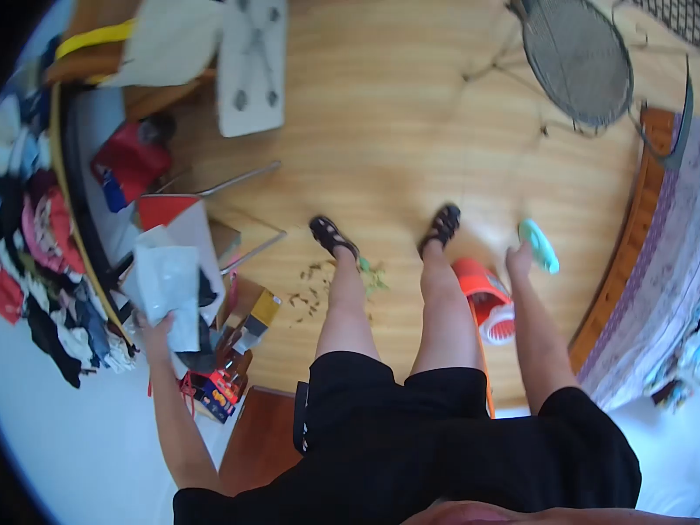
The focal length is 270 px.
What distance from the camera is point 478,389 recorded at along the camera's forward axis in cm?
48.6

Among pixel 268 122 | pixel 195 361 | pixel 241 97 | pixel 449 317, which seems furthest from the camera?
pixel 268 122

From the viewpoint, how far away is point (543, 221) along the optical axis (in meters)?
0.99

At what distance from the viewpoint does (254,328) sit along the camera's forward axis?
136.0 centimetres

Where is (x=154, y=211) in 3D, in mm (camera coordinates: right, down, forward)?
(-775, -194, 839)

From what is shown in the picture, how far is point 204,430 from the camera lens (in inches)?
56.40

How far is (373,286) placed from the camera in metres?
1.32

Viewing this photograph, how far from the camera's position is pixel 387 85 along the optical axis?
0.86 meters

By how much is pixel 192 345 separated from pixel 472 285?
97.7 cm

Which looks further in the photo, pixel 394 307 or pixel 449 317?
pixel 394 307

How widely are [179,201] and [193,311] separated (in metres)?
0.61

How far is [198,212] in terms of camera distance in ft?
2.35

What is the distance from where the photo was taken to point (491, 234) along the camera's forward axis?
1076 mm

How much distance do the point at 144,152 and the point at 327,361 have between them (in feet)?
4.38

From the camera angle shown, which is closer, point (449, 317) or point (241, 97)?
point (449, 317)

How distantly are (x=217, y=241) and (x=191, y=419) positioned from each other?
1.08 metres

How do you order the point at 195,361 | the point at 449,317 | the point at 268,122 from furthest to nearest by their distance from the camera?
the point at 268,122, the point at 449,317, the point at 195,361

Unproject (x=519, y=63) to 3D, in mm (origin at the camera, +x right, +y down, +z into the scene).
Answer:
(402, -499, 429)

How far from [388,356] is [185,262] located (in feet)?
4.56

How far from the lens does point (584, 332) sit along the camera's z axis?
119.7cm

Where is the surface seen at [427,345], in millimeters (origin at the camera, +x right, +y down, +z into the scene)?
(191, 208, 633)

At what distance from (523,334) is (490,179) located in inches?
29.92
